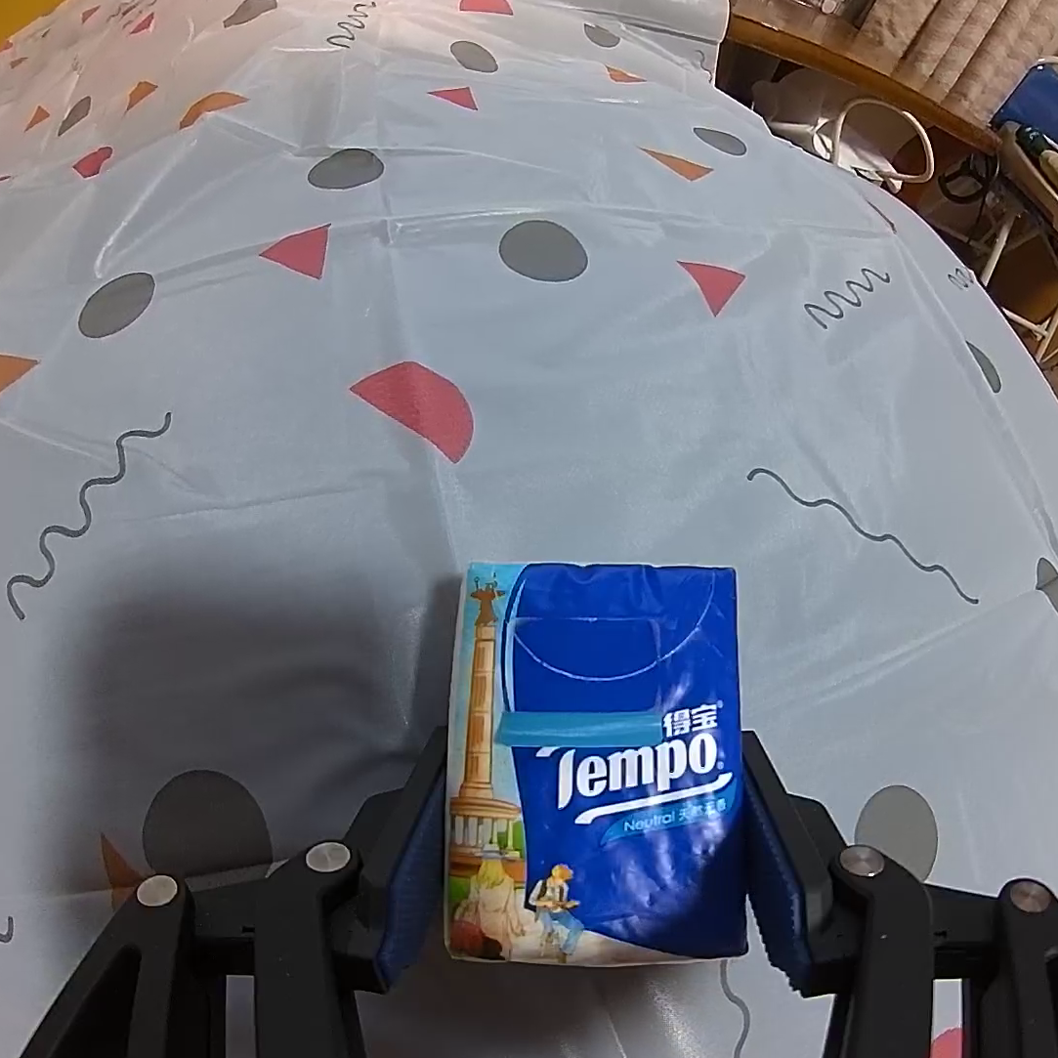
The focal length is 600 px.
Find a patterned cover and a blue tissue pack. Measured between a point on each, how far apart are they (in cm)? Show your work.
Patterned cover: at (332, 264), depth ~ 17.2 cm
Blue tissue pack: at (593, 696), depth ~ 10.2 cm
Gap across the image ~ 15.7 cm
Depth gap = 17.2 - 10.2 = 7.0 cm
Distance = sqrt(gap across the image**2 + depth gap**2) = sqrt(15.7**2 + 7.0**2) = 17.2 cm
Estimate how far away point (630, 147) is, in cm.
24.6
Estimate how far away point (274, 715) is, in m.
0.120
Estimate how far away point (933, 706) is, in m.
0.165
